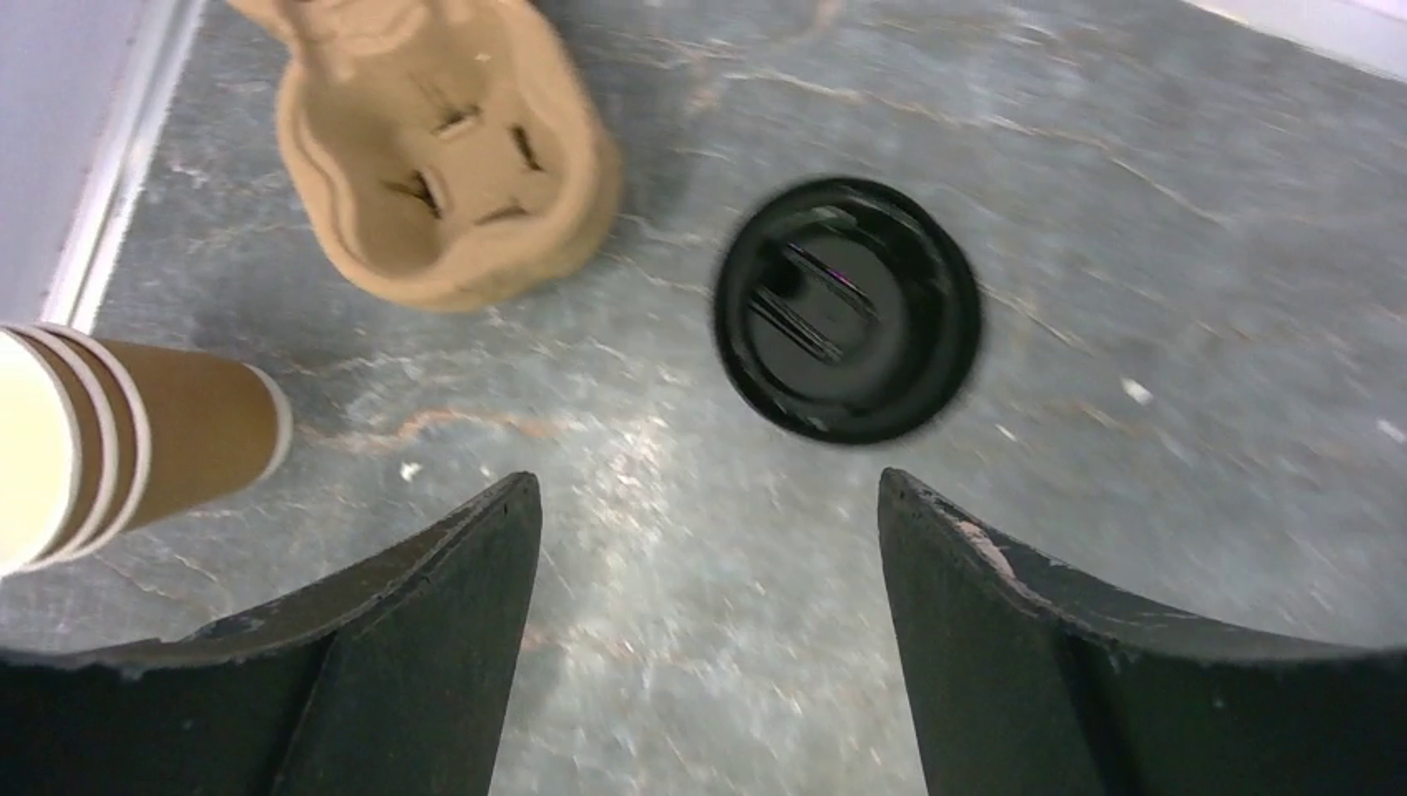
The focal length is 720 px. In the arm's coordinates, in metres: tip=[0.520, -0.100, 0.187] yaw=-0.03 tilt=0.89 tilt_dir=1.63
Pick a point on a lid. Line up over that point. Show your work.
Lid: at (847, 305)
Going straight down, the gripper lands at: (753, 442)
Gap right in the image ≈ 0.038 m
Gap up in the image ≈ 0.053 m
Image right, in the arm's axes = (cos(yaw), sin(yaw)) = (cos(-0.03), sin(-0.03)) = (1.000, -0.030)
Image up, in the arm's axes = (-sin(yaw), cos(yaw)) = (0.030, 1.000)
Move = gap right · image right + gap up · image up = 0.038 · (1.000, -0.030) + 0.053 · (0.030, 1.000) = (0.040, 0.052) m
Target = tip + move = (0.520, -0.100) + (0.040, 0.052) = (0.560, -0.048) m
Length of the move = √(0.040² + 0.052²) = 0.066 m
Lined up before moving (within 0.02 m)? 0.066 ≥ 0.02, so no
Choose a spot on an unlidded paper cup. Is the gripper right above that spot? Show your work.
Unlidded paper cup: at (213, 402)
Going straight down, the gripper lands at: (753, 442)
Gap right in the image ≈ -0.222 m
Gap up in the image ≈ 0.019 m
Image right, in the arm's axes = (cos(yaw), sin(yaw)) = (cos(-0.03), sin(-0.03)) = (1.000, -0.030)
Image up, in the arm's axes = (-sin(yaw), cos(yaw)) = (0.030, 1.000)
Move = gap right · image right + gap up · image up = -0.222 · (1.000, -0.030) + 0.019 · (0.030, 1.000) = (-0.221, 0.026) m
Target = tip + move = (0.520, -0.100) + (-0.221, 0.026) = (0.299, -0.074) m
Length of the move = √((-0.221)² + 0.026²) = 0.223 m
Lined up (within 0.02 m)? 0.223 ≥ 0.02, so no
